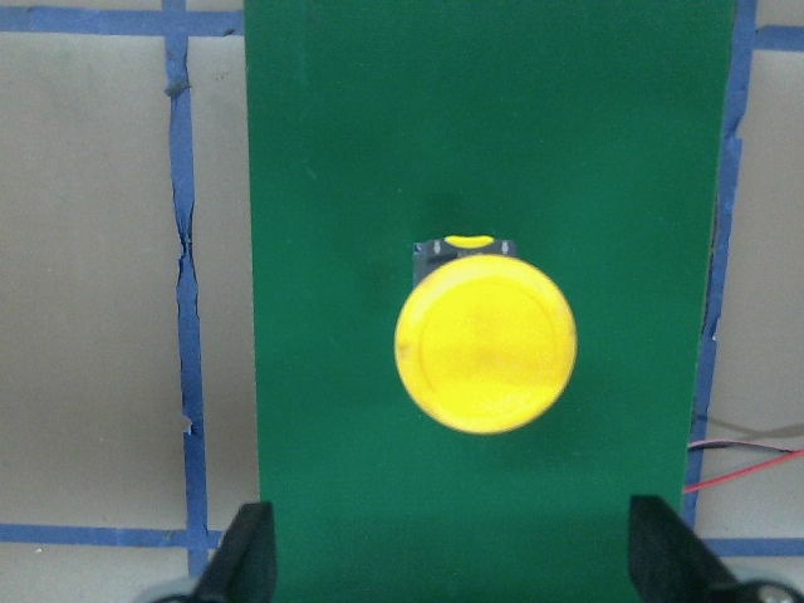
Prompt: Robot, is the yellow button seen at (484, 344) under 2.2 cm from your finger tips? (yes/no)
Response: no

